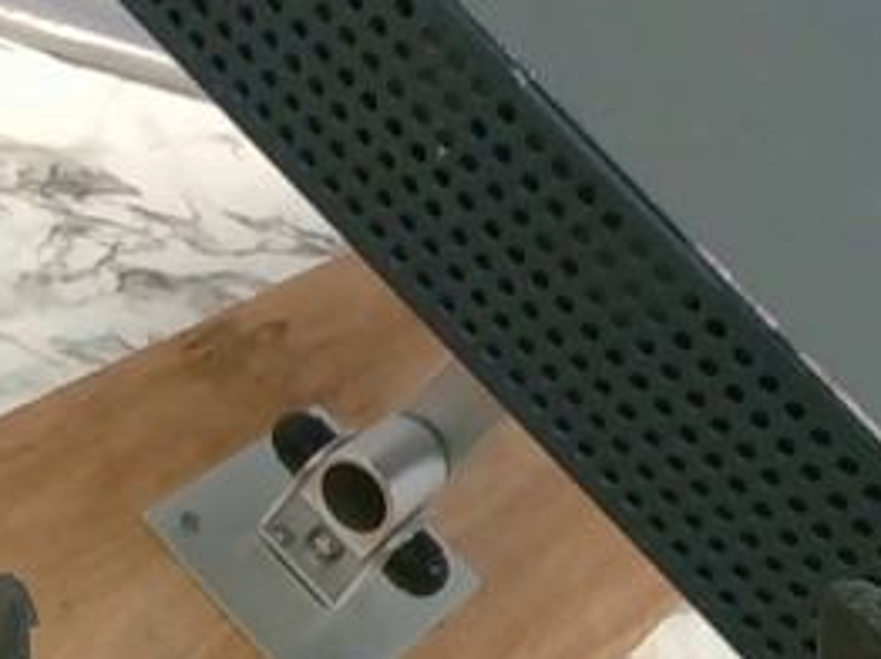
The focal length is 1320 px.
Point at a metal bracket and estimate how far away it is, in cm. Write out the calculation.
Location: (311, 539)
Opposite edges: (284, 421), (449, 611)
Apparent span = √((449 - 284)² + (611 - 421)²) = 252 px
True span ≈ 10.0 cm
Depth = focal length × true span / apparent span = 1320 × 10.0 / 252 = 52.4 cm
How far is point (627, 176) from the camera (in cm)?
17.4
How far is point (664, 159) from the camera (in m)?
0.181
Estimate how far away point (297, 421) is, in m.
0.484
